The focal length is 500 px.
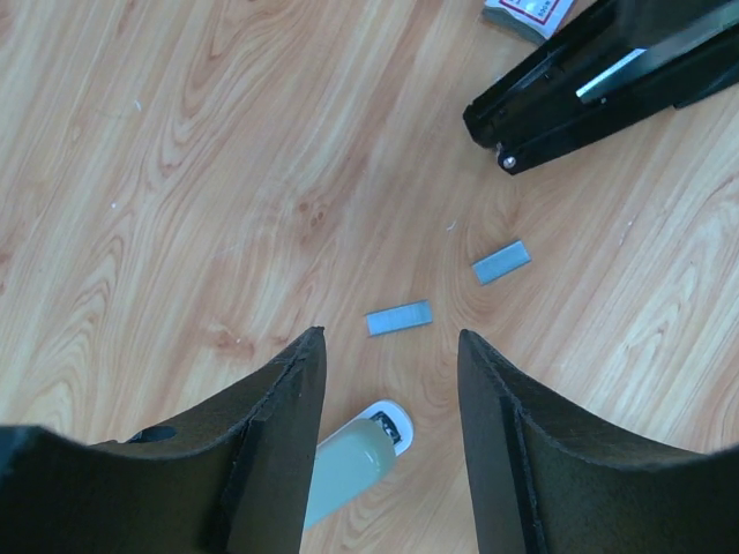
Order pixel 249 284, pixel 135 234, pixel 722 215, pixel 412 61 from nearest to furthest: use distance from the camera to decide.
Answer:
1. pixel 722 215
2. pixel 412 61
3. pixel 249 284
4. pixel 135 234

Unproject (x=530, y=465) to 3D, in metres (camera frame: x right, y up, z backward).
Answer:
(0.023, -0.027, -0.071)

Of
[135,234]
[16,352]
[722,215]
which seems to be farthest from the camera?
[16,352]

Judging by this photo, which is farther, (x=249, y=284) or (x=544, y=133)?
(x=249, y=284)

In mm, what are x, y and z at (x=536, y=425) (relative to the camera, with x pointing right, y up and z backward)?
(27, -24, -78)

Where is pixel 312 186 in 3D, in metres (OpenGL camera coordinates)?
(-0.032, 0.052, -0.288)

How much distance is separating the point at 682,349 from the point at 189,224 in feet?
0.923

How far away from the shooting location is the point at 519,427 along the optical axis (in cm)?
7.8

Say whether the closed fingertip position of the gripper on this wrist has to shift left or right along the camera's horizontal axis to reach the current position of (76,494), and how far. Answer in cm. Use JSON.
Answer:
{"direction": "left", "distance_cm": 2.8}

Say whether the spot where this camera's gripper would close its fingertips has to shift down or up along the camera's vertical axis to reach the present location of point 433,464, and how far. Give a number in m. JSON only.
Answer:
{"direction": "down", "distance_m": 0.083}

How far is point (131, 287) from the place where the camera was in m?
0.318

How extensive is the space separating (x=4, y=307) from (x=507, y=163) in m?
0.337

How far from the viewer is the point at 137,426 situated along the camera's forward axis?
316 mm

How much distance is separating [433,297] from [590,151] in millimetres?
110

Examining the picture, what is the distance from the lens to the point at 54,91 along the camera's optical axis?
33.4cm

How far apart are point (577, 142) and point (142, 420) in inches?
11.70

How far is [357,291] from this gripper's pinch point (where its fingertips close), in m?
0.133

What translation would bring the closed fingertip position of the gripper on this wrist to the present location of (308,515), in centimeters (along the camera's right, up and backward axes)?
(-3.5, -9.4, -8.6)

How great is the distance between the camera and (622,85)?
213 mm

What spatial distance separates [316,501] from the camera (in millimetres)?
232

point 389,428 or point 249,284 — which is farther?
point 249,284

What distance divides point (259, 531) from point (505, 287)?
0.207 m

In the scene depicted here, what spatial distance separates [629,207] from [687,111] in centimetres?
5.4

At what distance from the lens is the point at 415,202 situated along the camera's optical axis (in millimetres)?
273

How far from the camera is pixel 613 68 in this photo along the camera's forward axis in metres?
0.202

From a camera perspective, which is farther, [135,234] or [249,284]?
[135,234]

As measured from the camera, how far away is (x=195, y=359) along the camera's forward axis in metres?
0.306
